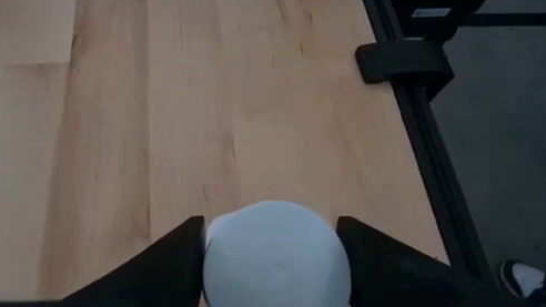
the surface at 159,208 z distance from camera: 17.6 centimetres
the surface at 444,293 z distance from camera: 6.4 centimetres
the surface at 511,263 z distance from camera: 105.7 centimetres
the surface at 370,294 z distance from camera: 8.5 centimetres
the surface at 266,128 z distance from camera: 20.7 centimetres
